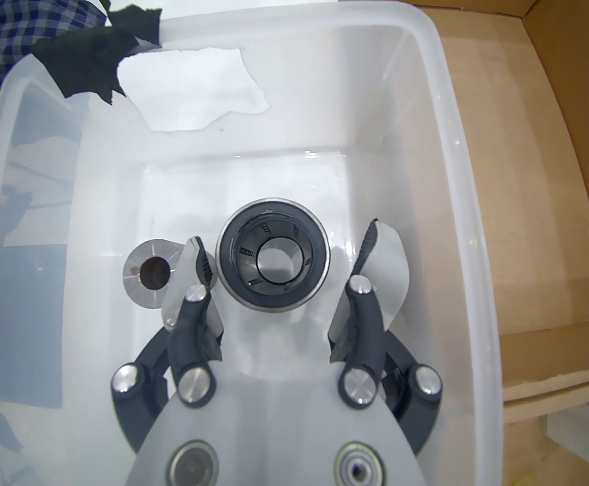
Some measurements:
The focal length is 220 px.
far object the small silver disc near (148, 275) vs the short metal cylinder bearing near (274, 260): The short metal cylinder bearing
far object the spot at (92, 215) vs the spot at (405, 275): The spot at (92, 215)
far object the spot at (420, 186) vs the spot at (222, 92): The spot at (222, 92)
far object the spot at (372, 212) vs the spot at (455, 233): The spot at (372, 212)
